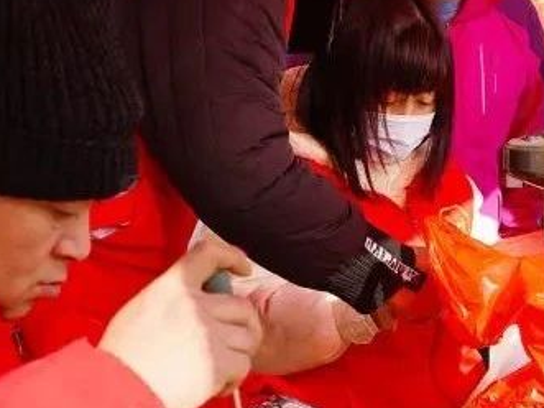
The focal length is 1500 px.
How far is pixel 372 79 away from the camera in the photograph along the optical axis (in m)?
2.45

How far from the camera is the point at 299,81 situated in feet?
8.25

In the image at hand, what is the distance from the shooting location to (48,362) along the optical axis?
1.09 m

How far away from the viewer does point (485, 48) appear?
131 inches

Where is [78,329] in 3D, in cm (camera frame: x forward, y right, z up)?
(157, -20, -13)

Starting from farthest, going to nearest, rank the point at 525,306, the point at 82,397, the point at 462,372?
the point at 462,372 > the point at 525,306 > the point at 82,397

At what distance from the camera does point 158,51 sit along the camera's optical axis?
192cm

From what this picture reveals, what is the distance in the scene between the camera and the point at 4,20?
44.2 inches

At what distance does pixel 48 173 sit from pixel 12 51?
10cm

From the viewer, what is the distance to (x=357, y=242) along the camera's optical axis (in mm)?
2039

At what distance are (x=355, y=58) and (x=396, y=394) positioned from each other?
0.57m

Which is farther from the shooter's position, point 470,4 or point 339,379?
point 470,4

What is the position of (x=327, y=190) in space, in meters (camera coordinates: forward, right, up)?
(2.06, 0.08, 0.02)

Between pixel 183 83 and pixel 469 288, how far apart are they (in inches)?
17.6

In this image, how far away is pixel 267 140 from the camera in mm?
1994

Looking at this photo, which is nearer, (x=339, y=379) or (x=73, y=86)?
(x=73, y=86)

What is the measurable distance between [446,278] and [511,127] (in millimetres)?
1503

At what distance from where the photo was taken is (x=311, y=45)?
2247 millimetres

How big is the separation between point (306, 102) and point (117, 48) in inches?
51.3

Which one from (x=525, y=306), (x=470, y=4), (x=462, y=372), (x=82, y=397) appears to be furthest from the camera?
(x=470, y=4)

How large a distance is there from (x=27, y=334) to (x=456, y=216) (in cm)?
100

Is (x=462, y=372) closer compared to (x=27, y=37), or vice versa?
(x=27, y=37)

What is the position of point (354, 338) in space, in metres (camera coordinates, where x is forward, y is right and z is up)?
(2.04, 0.11, -0.18)
